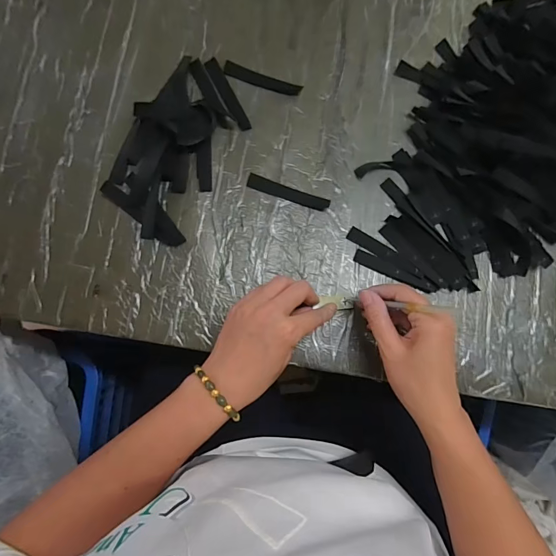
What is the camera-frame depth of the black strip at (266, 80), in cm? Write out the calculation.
Opposite edges: (223, 66), (299, 93)
True size parallel to the image plane ~ 9.2 cm
Apparent size = sqrt((299 - 223)**2 + (93 - 66)**2) = 81 px
Focal length ~ 370 px
Depth = focal length * true size / apparent size = 370 * 9.2 / 81 = 42.0 cm
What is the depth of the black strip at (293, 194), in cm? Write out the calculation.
Opposite edges: (247, 179), (328, 208)
True size parallel to the image plane ~ 9.3 cm
Apparent size = sqrt((328 - 247)**2 + (208 - 179)**2) = 86 px
Depth = focal length * true size / apparent size = 370 * 9.3 / 86 = 40.0 cm
